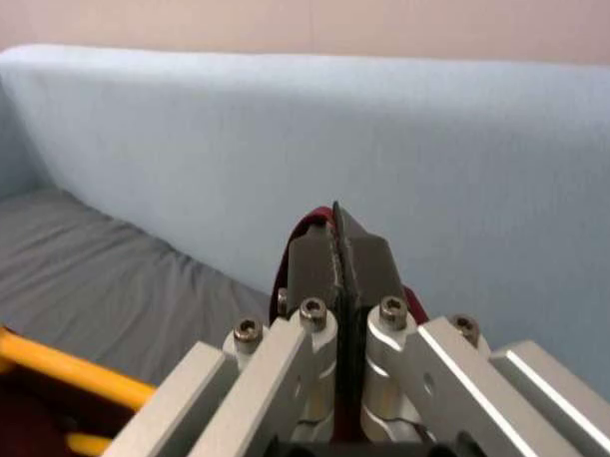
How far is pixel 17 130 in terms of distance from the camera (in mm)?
1116

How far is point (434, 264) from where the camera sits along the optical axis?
1.709 feet

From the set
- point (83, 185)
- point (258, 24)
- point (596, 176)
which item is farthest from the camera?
point (83, 185)

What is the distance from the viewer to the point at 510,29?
460 mm

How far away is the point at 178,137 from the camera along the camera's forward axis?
0.74 metres

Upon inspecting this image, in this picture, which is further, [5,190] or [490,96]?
[5,190]

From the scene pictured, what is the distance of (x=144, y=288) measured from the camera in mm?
741

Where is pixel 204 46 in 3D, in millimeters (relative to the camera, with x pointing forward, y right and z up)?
(727, -227, 307)

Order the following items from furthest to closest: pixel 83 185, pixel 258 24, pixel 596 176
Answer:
pixel 83 185, pixel 258 24, pixel 596 176

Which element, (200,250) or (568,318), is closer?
(568,318)

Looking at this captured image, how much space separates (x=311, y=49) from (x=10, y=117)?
1137 millimetres

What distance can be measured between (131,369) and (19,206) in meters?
0.84

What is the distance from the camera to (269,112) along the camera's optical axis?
1.943ft

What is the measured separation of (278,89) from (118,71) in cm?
45.9

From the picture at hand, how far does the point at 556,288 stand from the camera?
1.433 feet

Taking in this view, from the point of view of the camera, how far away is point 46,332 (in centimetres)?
64.0

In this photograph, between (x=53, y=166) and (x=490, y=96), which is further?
(x=53, y=166)

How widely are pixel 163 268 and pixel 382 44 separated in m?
0.63

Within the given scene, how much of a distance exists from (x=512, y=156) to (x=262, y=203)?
43.5 cm

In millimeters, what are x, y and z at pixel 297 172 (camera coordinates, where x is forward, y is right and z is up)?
(597, -15, 78)

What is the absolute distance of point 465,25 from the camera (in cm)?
48.5

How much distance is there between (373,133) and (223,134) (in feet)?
1.05

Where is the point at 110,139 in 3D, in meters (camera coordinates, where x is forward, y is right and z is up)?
(0.873, -0.531, 0.182)
